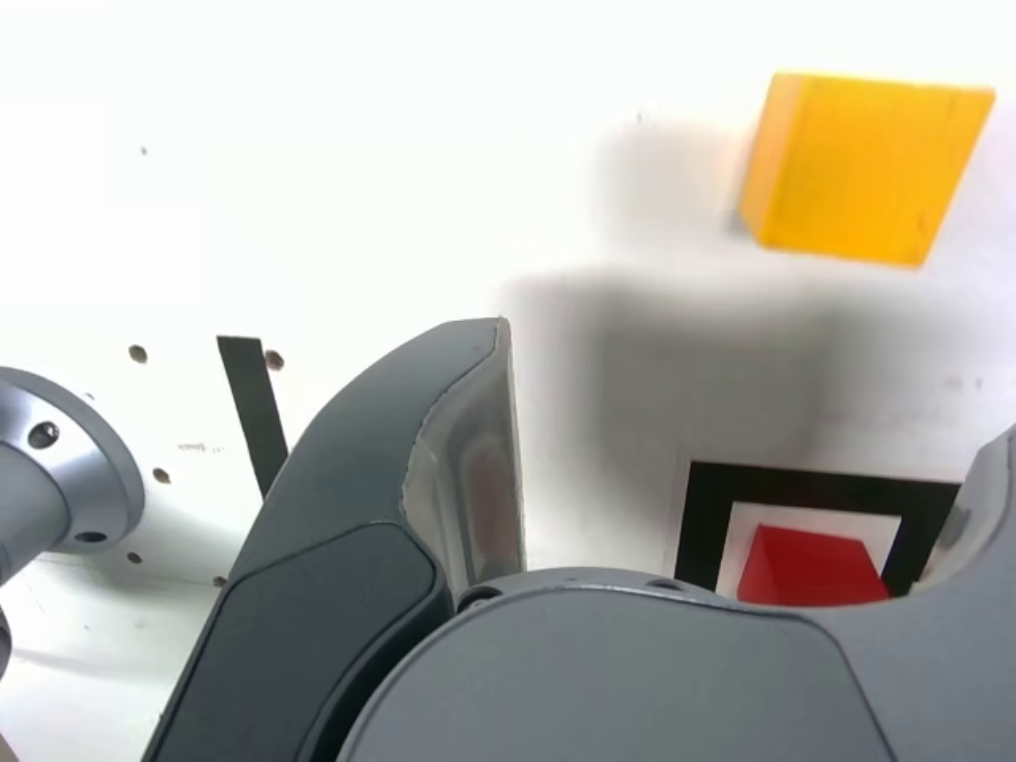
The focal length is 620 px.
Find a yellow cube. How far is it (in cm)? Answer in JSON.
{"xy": [859, 159], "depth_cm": 14.4}
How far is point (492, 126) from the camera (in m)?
0.193
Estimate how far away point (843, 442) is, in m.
0.221
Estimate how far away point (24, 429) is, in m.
0.273
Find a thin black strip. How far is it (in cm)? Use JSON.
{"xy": [242, 353], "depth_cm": 25.3}
